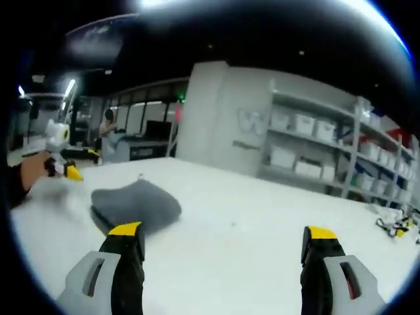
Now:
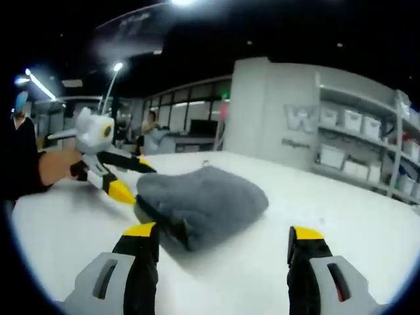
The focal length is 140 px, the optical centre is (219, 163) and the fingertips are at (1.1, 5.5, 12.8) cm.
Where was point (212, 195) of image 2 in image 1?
[136, 206]
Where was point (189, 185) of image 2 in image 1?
[125, 197]
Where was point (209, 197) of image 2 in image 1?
[134, 208]
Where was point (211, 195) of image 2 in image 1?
[136, 206]
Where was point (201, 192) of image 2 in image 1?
[131, 203]
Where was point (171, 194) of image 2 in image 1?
[112, 205]
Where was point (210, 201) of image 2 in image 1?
[134, 210]
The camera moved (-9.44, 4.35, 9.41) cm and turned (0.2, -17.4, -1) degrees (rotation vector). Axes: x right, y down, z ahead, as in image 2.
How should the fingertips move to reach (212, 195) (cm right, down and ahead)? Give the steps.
Match in image 1: (136, 206)
Lens distortion: too large to triangulate
Depth ≈ 17.6 cm
Right of the camera ≈ -0.9 cm
Down from the camera ≈ 4.2 cm
Offset = (right, down, depth) - fingertips = (-0.9, 4.2, 17.6) - (1.1, 5.5, 12.8) = (-2.0, -1.3, 4.8) cm
Between the fingers? no
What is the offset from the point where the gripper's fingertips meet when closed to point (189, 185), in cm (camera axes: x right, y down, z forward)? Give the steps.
Match in image 1: (125, 197)
Lens distortion: too large to triangulate
Depth ≈ 19.8 cm
Right of the camera = (x - centre x) · depth / focal length = (189 - 219) · 19.8 / 140 = -4.2 cm
Down from the camera = (y - centre y) · depth / focal length = (185 - 163) · 19.8 / 140 = 3.1 cm
Offset = (right, down, depth) - fingertips = (-4.2, 3.1, 19.8) - (1.1, 5.5, 12.8) = (-5.3, -2.4, 7.0) cm
Between the fingers? no
